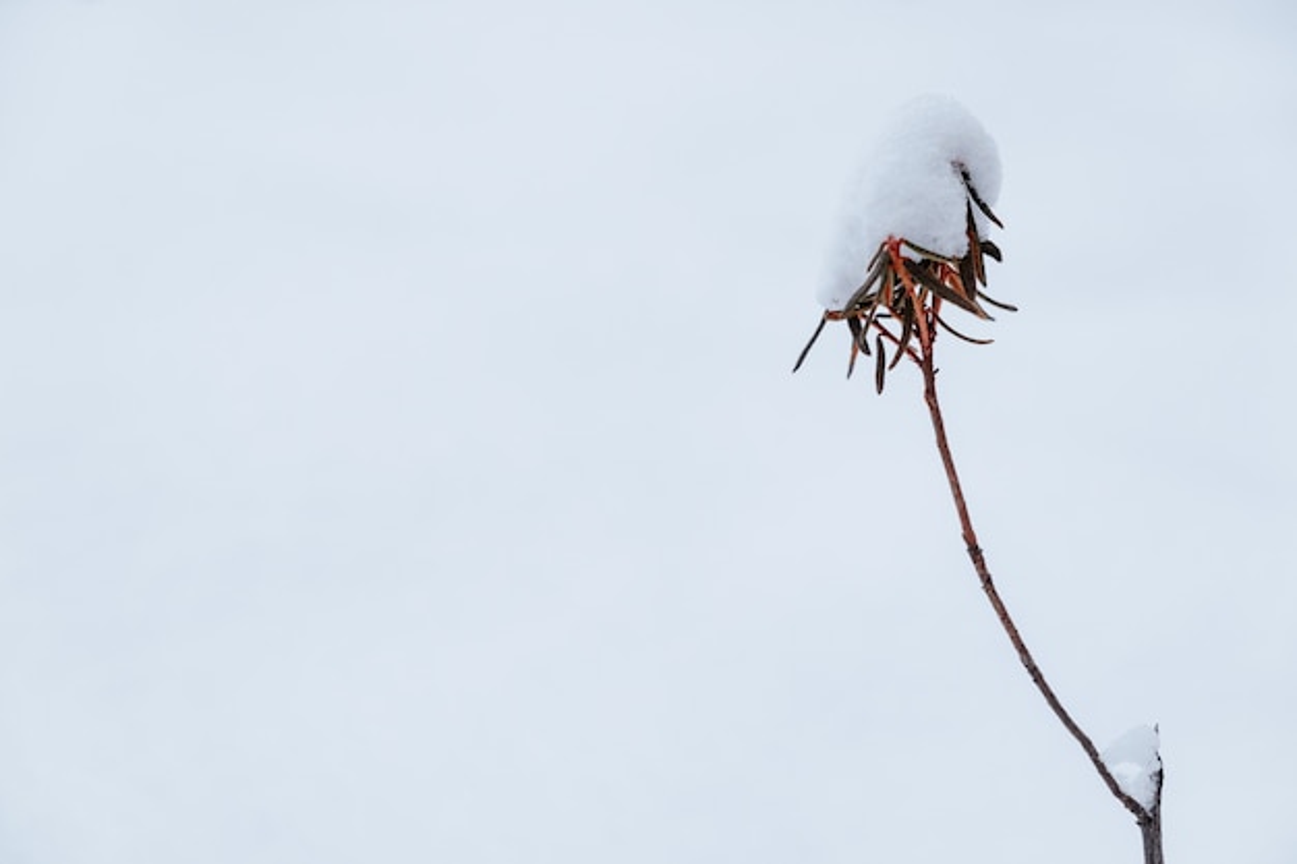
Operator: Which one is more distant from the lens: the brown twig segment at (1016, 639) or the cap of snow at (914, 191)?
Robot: The cap of snow.
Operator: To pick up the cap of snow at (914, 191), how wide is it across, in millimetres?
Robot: 41 millimetres.
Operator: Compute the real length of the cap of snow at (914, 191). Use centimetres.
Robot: 7.0 centimetres.
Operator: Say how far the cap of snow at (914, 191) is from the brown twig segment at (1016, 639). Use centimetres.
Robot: 13.4 centimetres.
